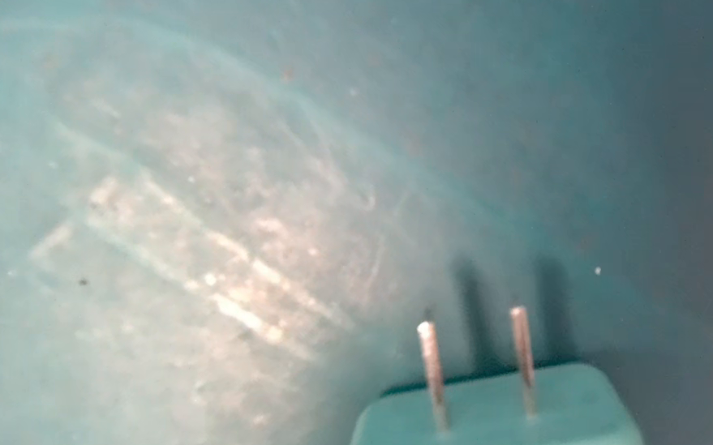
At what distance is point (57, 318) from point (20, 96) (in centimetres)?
3.1

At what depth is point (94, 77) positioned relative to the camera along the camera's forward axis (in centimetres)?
9.5

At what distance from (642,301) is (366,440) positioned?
5.2 cm

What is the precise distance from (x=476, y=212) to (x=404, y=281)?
0.02m

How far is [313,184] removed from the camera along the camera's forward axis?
9.2cm

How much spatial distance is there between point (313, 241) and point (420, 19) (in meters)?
0.04

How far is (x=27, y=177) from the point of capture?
98 millimetres

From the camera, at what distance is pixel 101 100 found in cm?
9.6

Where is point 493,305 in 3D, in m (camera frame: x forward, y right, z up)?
(0.090, 0.024, -0.013)

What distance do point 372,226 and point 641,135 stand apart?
0.154 ft

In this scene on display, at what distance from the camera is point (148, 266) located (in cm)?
9.7

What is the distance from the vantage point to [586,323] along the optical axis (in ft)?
0.29

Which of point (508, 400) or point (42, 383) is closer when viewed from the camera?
point (508, 400)

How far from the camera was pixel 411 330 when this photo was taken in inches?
3.63

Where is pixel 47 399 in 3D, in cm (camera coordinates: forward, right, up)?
(10.1, -4.8, -2.8)

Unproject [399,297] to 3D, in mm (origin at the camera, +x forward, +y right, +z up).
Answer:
(92, 8, -12)

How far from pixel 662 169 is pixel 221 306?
7.6 centimetres

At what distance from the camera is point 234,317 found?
0.315 feet

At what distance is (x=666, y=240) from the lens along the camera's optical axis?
0.279 feet
